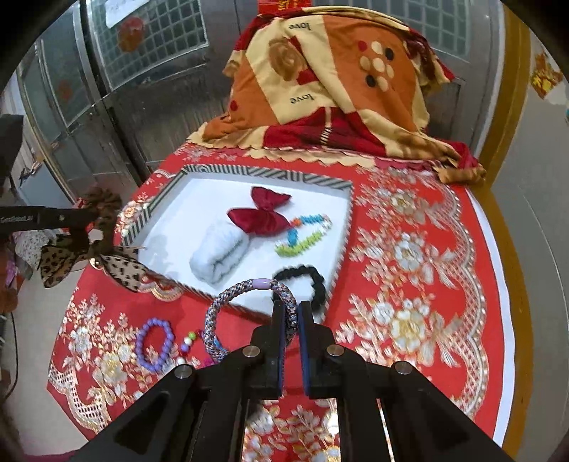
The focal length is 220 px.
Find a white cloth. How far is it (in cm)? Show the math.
Pixel: (222, 249)
Endpoints: (203, 281), (235, 225)
Apparent size = √((235 - 203)² + (281 - 225)²) = 64 px
Actual size ≈ 8.1 cm
Distance from the camera = focal length · actual size / apparent size = 220 · 8.1 / 64 = 27.8 cm
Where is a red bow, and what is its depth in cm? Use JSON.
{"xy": [261, 220], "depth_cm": 29.5}
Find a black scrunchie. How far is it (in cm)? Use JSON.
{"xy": [289, 273], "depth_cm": 26.0}
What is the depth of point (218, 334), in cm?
23.6
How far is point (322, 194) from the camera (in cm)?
35.0
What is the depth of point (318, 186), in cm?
34.4
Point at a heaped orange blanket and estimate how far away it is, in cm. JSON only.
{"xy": [340, 77], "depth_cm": 39.0}
